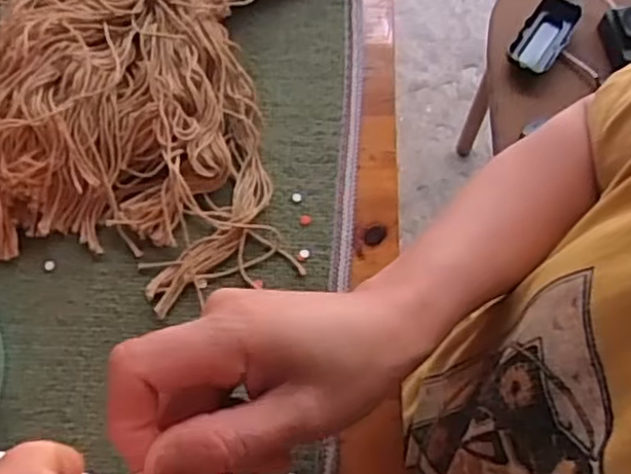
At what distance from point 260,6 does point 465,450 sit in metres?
0.310

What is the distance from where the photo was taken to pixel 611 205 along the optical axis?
31.8 cm

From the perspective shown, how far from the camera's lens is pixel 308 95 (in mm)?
439

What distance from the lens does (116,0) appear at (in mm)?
410

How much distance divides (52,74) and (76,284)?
0.392 ft

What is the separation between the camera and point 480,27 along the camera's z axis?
1.326 m

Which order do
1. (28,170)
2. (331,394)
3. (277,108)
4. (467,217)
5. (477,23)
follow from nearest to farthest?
(331,394) → (467,217) → (28,170) → (277,108) → (477,23)

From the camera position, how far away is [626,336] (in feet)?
0.838

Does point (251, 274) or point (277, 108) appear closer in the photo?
point (251, 274)

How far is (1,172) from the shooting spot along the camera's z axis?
14.90 inches

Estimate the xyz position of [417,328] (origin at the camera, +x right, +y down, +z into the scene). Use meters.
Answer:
(0.042, 0.038, 0.286)

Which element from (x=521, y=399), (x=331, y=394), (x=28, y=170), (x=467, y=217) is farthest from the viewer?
(x=28, y=170)

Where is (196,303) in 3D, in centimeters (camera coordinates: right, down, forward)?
(-6.7, 3.8, 38.9)

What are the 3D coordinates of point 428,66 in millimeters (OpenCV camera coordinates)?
(212, -321, 1288)

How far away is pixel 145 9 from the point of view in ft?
1.353

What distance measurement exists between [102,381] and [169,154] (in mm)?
130

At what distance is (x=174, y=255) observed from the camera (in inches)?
15.55

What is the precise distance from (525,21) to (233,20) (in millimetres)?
476

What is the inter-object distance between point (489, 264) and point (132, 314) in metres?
0.196

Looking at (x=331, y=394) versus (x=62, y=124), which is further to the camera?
(x=62, y=124)

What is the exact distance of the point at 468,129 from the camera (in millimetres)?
1167

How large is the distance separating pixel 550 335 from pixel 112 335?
9.04 inches

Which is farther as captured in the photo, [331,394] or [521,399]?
[521,399]
